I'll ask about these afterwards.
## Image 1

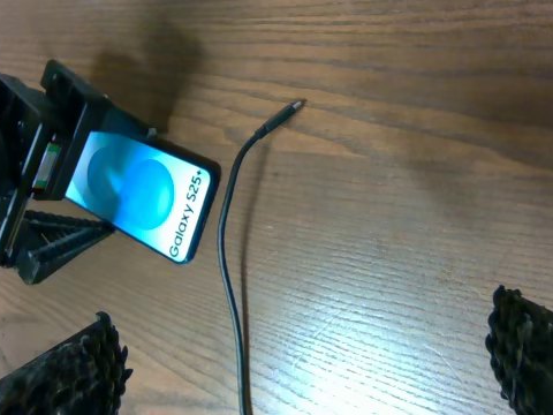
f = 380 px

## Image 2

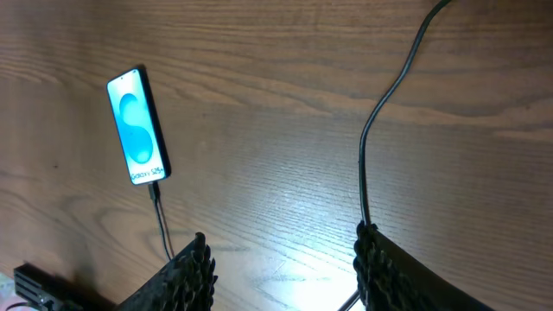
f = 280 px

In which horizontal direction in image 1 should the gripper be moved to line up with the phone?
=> Left
